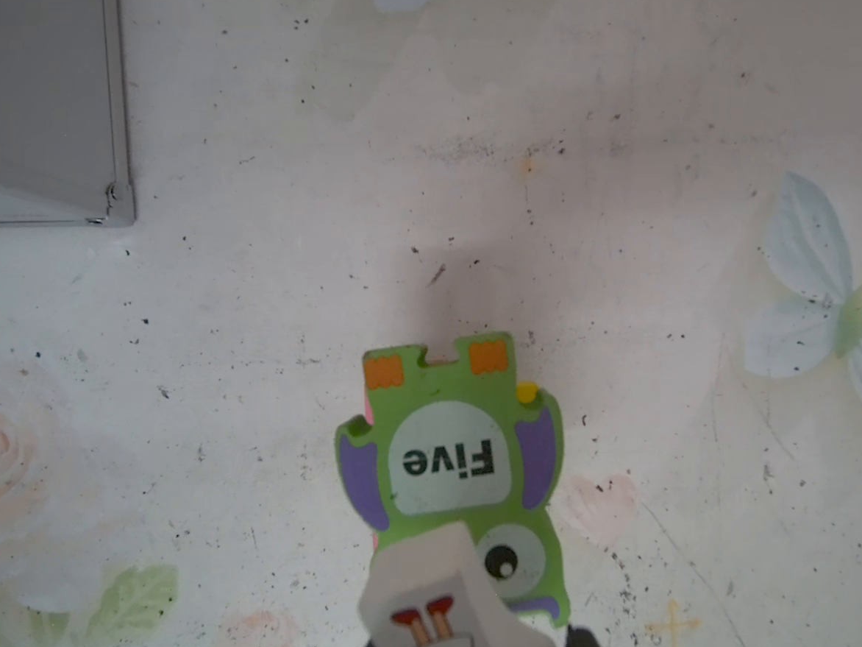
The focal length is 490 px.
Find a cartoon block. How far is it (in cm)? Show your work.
Location: (454, 452)
Endpoints: (343, 486), (556, 478)
Apparent size = √((556 − 343)² + (486 − 478)²) = 213 px
Real size ≈ 5.1 cm
Distance = focal length × real size / apparent size = 490 × 5.1 / 213 = 11.7 cm
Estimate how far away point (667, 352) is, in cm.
22.3
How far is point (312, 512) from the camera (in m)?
0.230
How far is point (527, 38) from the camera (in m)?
0.212
